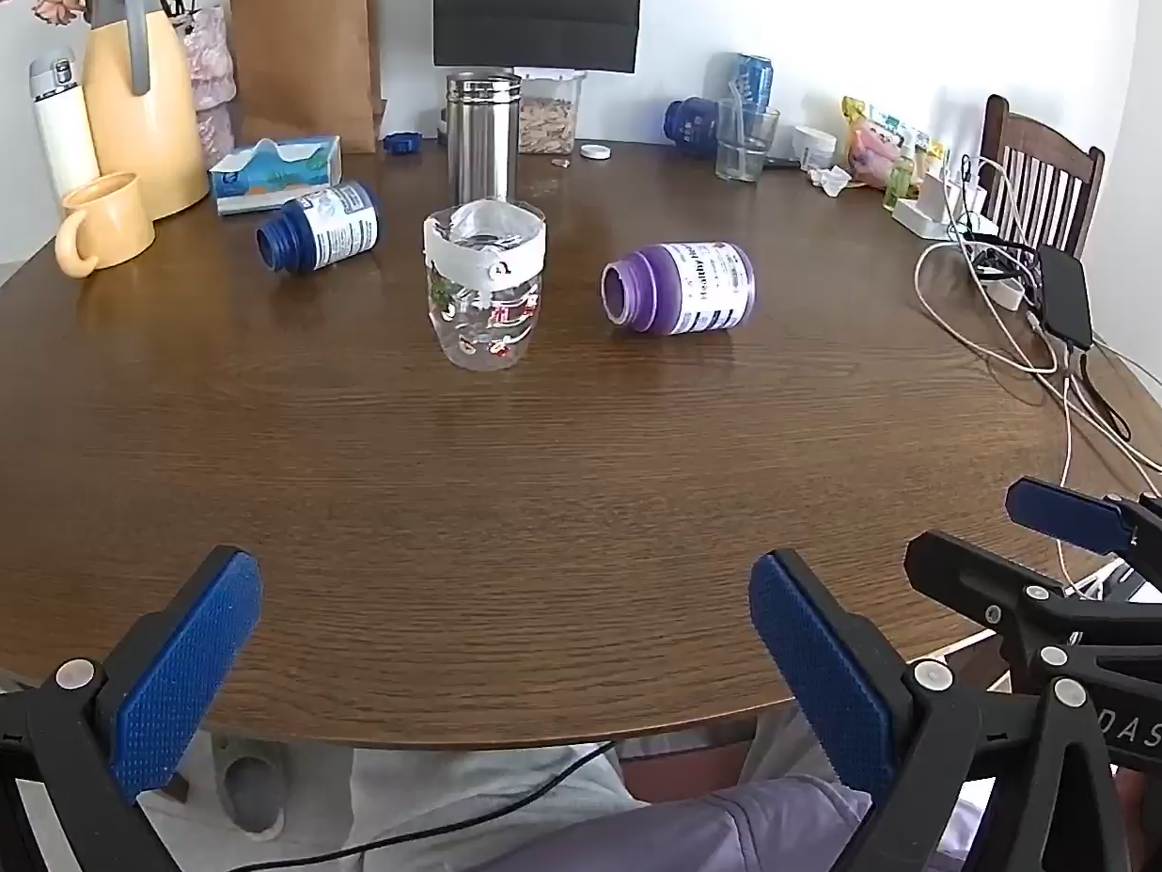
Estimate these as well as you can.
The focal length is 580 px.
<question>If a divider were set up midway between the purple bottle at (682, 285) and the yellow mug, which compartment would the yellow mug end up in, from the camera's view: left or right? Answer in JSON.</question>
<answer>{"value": "left"}</answer>
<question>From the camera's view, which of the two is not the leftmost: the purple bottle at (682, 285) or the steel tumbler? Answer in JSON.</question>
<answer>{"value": "the purple bottle"}</answer>
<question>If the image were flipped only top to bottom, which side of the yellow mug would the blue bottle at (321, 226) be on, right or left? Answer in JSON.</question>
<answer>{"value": "right"}</answer>
